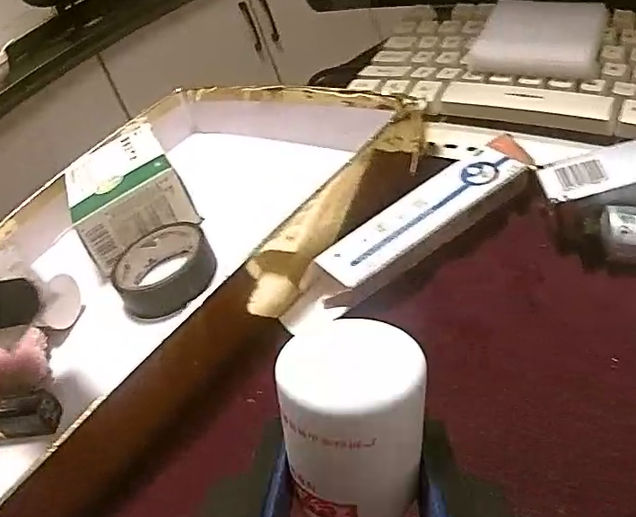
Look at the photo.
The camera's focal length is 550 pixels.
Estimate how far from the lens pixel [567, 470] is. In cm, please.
Around 15.4 cm.
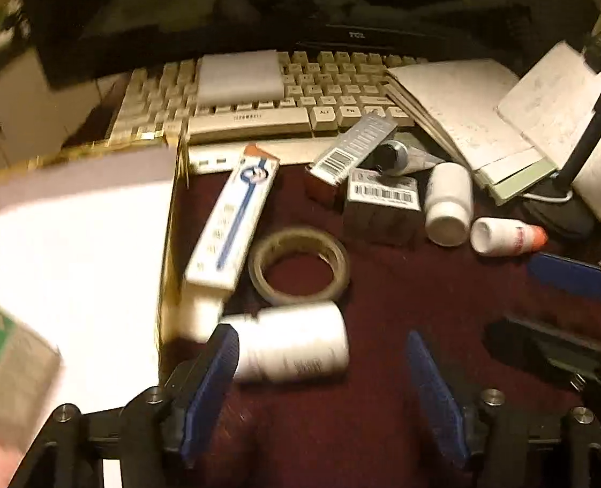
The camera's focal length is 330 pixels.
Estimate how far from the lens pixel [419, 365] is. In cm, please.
Around 9.8 cm.
